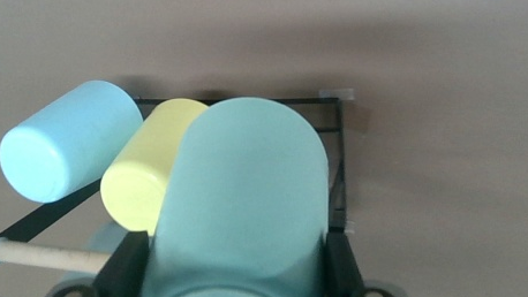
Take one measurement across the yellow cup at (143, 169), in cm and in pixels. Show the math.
True size: about 9.8 cm
Edge pixels: (120, 224), (173, 99)
Size in pixels = sqrt((173 - 120)^2 + (224 - 99)^2) = 136 px
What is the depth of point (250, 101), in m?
0.192
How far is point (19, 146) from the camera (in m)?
0.293
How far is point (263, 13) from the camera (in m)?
0.390
